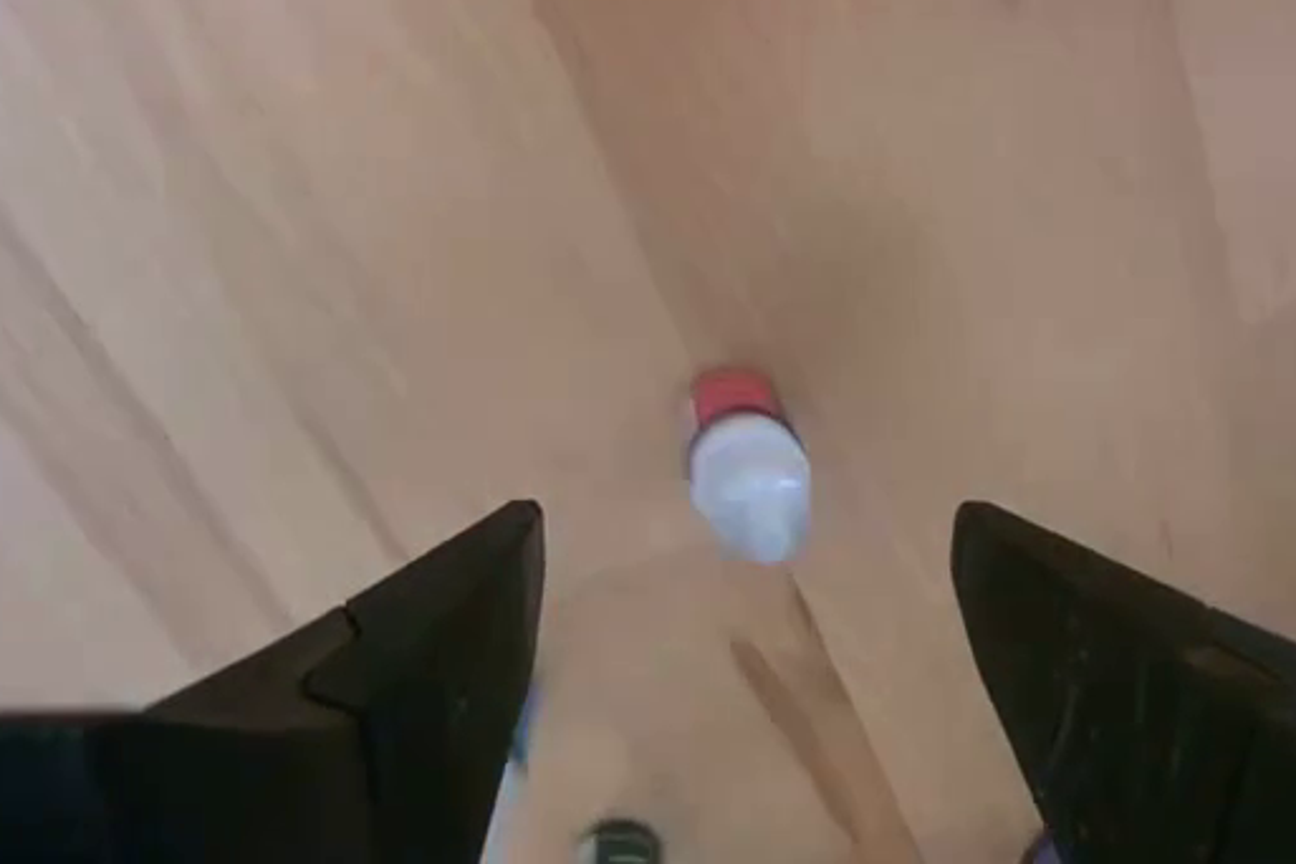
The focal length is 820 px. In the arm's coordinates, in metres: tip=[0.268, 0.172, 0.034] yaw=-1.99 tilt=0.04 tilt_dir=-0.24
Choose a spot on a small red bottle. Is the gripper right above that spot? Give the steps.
Small red bottle: at (744, 468)
Spot straight below the gripper: (763, 527)
Offset right in the image ≈ -0.002 m
Offset up in the image ≈ 0.008 m
Image right, in the arm's axes = (cos(yaw), sin(yaw)) = (cos(-1.99), sin(-1.99)) = (-0.407, -0.913)
Image up, in the arm's axes = (-sin(yaw), cos(yaw)) = (0.913, -0.407)
Move = offset right × image right + offset up × image up = -0.002 × (-0.407, -0.913) + 0.008 × (0.913, -0.407) = (0.008, -0.001) m
Target = tip + move = (0.268, 0.172) + (0.008, -0.001) = (0.276, 0.171) m
Length of the move = √(0.008² + (-0.001)²) = 0.008 m
Lined up (within 0.02 m)? 0.008 < 0.02, so yes
